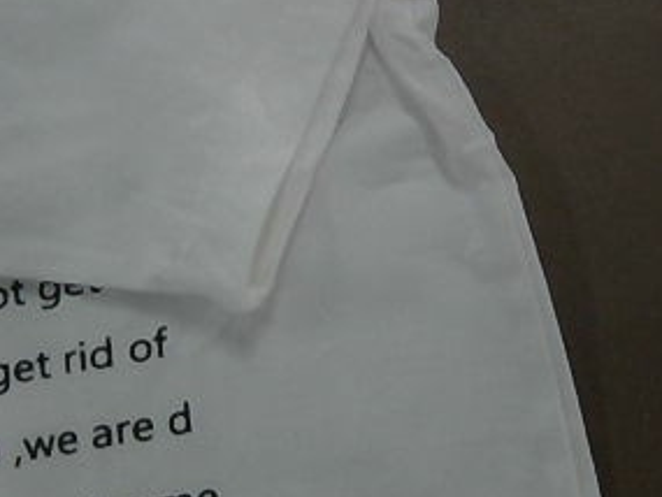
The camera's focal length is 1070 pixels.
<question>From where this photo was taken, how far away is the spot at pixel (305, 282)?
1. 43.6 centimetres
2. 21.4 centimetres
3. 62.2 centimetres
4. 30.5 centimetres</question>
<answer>4</answer>
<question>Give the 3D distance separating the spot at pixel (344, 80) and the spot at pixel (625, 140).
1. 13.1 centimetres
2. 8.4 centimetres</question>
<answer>2</answer>
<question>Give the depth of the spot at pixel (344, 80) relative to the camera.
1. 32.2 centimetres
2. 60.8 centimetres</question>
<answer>1</answer>
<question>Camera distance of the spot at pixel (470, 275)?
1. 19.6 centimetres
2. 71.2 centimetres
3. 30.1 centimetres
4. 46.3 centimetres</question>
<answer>3</answer>
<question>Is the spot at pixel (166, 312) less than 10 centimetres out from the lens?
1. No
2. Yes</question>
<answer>1</answer>
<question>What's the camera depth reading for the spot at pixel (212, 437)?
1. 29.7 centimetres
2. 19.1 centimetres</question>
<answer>1</answer>
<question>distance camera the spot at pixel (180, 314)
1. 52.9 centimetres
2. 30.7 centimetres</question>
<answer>2</answer>
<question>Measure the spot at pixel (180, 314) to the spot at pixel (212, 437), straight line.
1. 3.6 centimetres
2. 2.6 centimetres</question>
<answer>1</answer>
